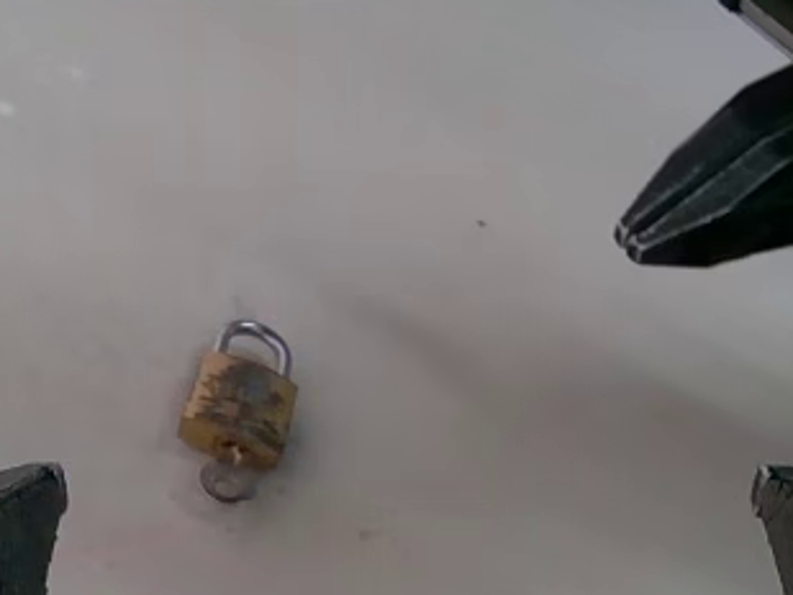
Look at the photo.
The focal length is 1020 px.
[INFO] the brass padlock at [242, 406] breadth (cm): 2.2
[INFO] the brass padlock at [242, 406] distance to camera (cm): 21.9
